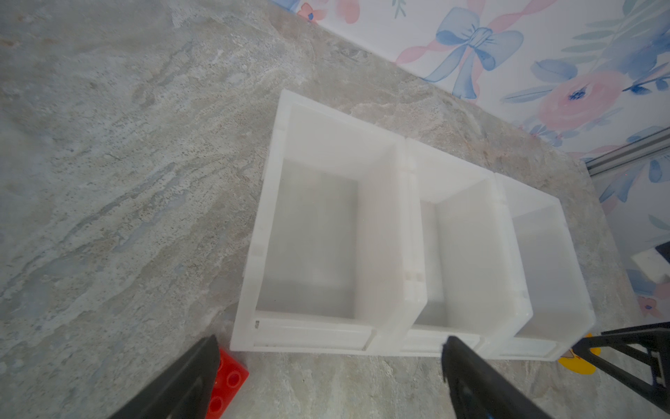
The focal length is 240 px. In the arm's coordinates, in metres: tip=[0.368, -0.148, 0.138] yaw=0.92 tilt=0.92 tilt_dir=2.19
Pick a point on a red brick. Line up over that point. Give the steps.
Red brick: pixel (226, 384)
Spot straight below the gripper: (283, 338)
Error right in the image ≈ -0.034 m
Error up in the image ≈ -0.027 m
Image right, in the arm's axes = (cos(yaw), sin(yaw)) = (cos(0.92), sin(0.92)) = (0.606, 0.796)
Image up, in the arm's axes = (-sin(yaw), cos(yaw)) = (-0.796, 0.606)
Move = error right × image right + error up × image up = -0.034 × (0.606, 0.796) + (-0.027) × (-0.796, 0.606) = (0.001, -0.043) m
New position = tip + move = (0.368, -0.148) + (0.001, -0.043) = (0.369, -0.191) m
Distance to move = √(0.001² + (-0.043)²) = 0.043 m
Lined up before moving (within 0.02 m)? 0.043 ≥ 0.02, so no
